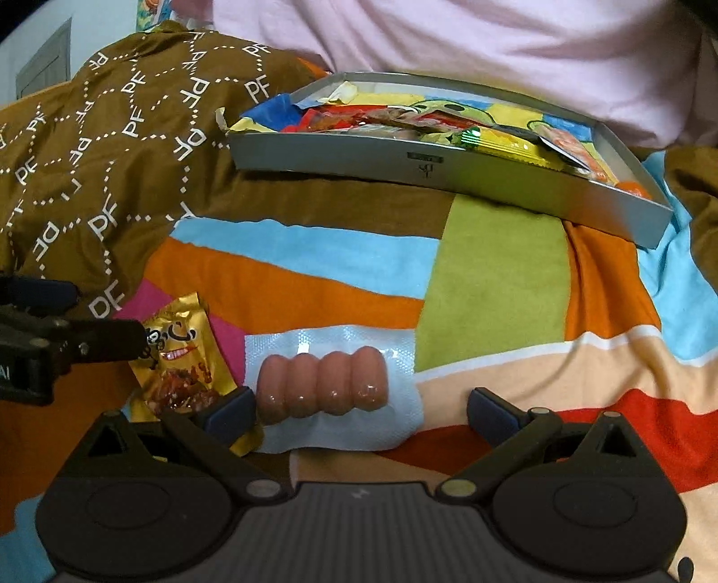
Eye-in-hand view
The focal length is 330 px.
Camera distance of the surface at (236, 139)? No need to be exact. 0.23 m
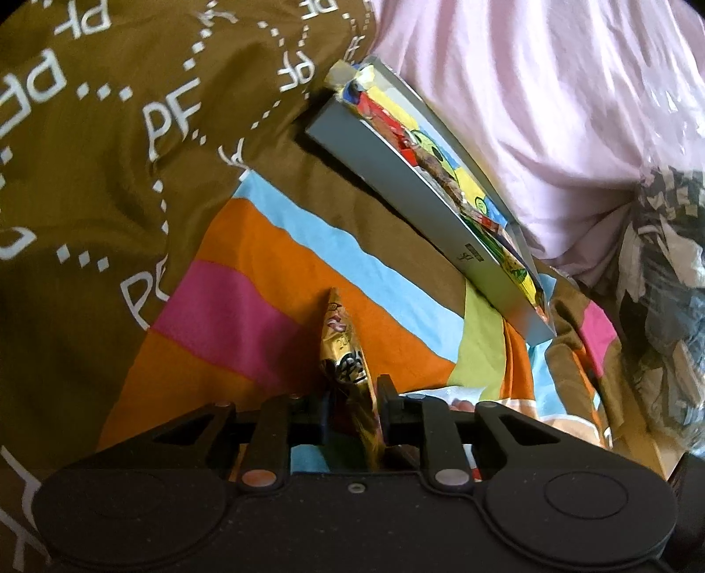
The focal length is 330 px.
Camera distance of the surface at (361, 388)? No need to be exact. 0.13 m
